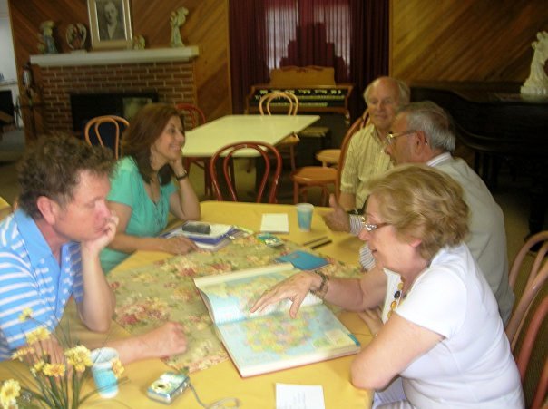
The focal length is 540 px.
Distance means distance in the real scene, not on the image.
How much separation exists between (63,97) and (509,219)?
5759 millimetres

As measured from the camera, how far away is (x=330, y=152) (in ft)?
15.8

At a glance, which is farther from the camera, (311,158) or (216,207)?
(311,158)

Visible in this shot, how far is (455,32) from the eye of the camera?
5.91 metres

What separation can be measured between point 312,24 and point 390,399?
217 inches

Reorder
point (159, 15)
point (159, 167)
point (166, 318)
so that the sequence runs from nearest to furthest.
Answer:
1. point (166, 318)
2. point (159, 167)
3. point (159, 15)

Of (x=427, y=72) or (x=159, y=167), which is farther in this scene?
(x=427, y=72)

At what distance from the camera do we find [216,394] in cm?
113

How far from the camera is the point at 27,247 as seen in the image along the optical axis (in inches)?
51.6

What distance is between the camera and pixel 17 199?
1379 millimetres

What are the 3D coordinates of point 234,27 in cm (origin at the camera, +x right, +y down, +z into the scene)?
(-48, -215, 657)

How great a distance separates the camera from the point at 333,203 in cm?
214

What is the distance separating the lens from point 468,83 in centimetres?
516

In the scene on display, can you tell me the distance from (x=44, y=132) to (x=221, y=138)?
4.51m

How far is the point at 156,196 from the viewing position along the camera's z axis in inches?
90.0

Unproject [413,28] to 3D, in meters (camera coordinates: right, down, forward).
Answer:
(1.54, -1.95, 6.00)

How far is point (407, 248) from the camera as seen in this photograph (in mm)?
1262

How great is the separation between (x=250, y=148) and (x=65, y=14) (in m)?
4.95

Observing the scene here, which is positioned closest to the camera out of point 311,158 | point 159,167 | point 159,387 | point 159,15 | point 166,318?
point 159,387

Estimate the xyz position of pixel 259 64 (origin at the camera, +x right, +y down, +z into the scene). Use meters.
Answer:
(-0.17, -1.71, 6.61)

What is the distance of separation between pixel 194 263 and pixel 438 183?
0.88 meters

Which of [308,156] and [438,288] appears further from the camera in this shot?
[308,156]

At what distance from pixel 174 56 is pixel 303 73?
5.33ft
